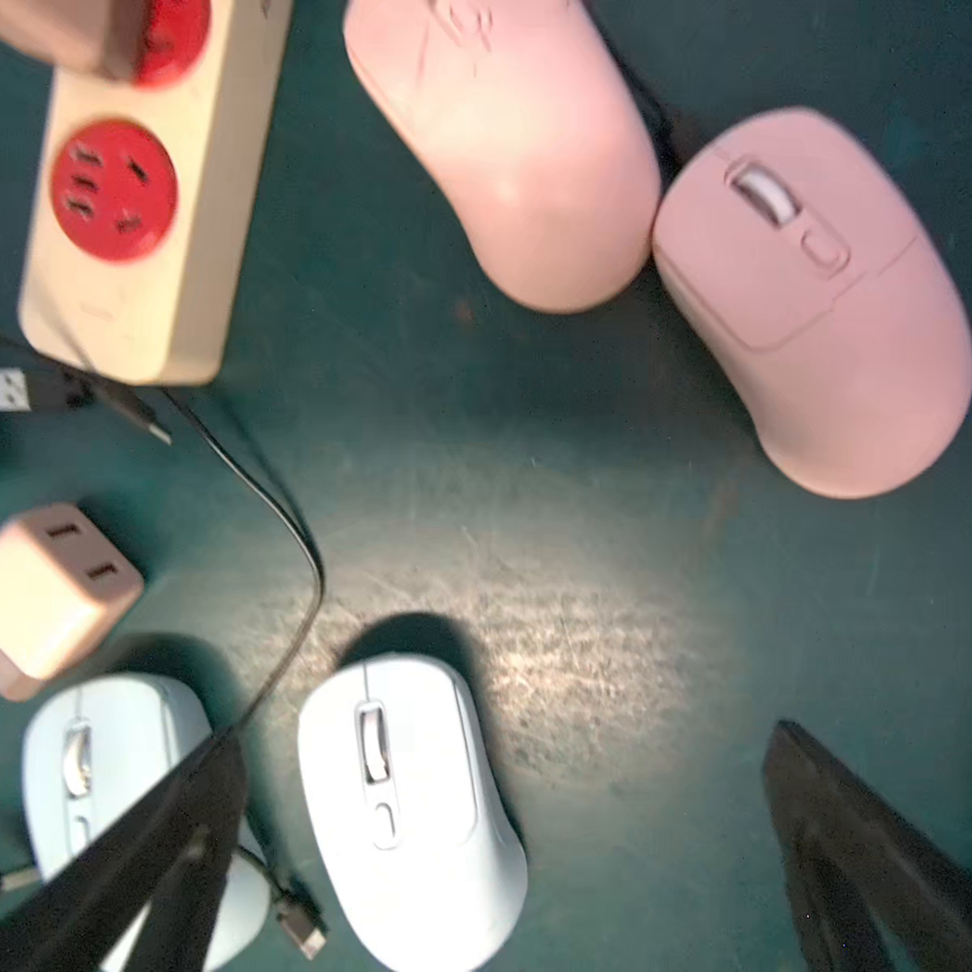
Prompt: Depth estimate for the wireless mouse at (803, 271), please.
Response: 14.4 cm

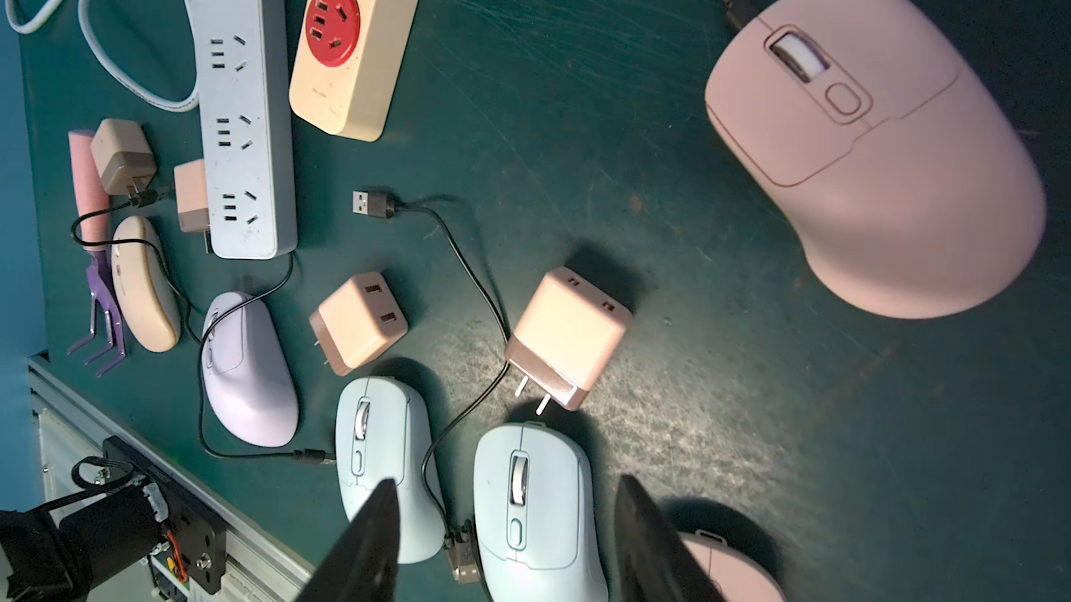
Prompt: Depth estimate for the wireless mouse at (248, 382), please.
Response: 29.0 cm

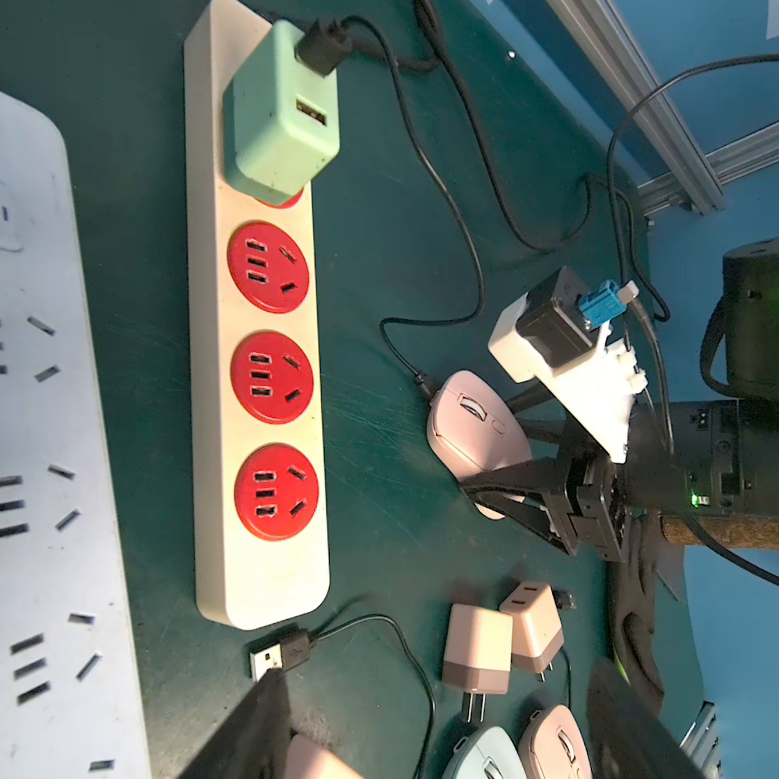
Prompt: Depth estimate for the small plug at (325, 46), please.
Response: 15.9 cm

